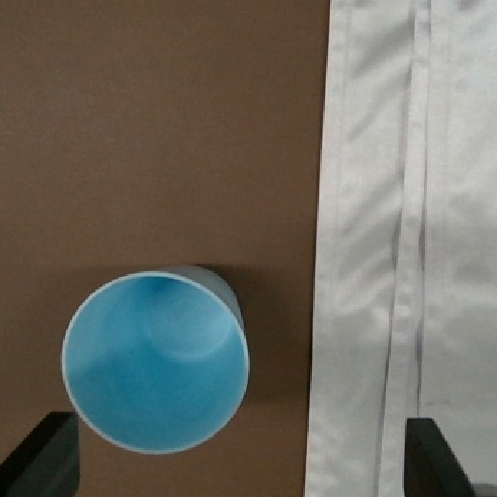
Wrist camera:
With x increasing rightward, is the step dx from the blue cup to the image centre positive?
yes
If one sentence says the blue cup is not left of centre and another says the blue cup is not right of centre, which sentence is correct, the first or the second?
the second
